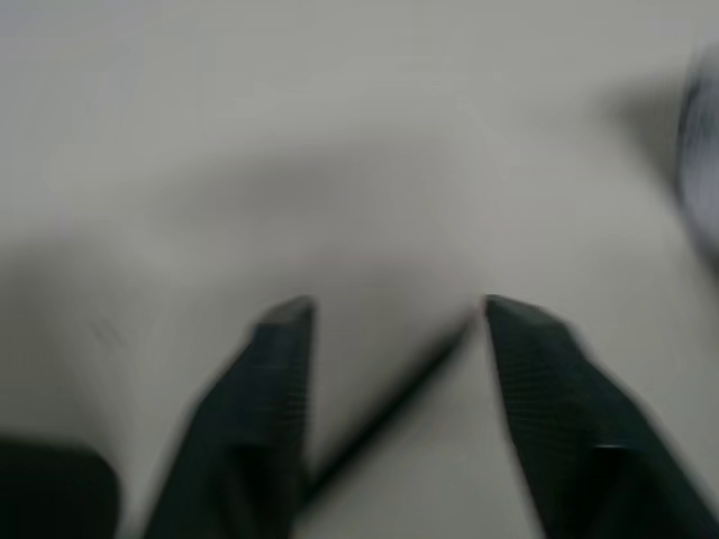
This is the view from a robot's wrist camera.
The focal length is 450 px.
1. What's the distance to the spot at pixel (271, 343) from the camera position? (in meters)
0.074 m
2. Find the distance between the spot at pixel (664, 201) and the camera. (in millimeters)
178 mm
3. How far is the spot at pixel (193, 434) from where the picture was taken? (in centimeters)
6.4 cm
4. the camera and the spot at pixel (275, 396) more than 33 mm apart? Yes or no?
yes
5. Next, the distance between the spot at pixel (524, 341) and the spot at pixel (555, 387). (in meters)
0.013 m
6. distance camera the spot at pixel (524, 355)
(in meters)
0.080 m
